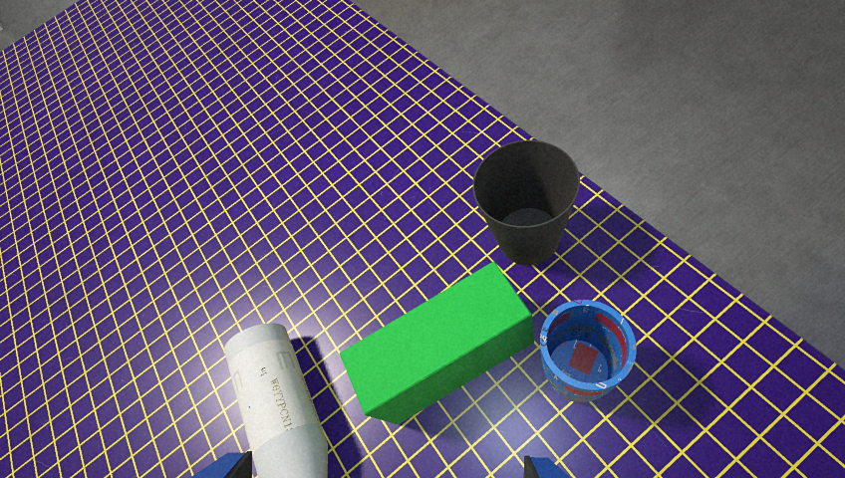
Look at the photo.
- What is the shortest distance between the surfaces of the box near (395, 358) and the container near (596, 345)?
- ~1 cm.
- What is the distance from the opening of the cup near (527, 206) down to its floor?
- ~7 cm.
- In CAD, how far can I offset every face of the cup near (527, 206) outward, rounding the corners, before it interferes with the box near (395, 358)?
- ~2 cm.
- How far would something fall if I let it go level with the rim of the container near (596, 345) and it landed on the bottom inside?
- ~7 cm.
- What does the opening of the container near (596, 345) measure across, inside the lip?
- ~4 cm.
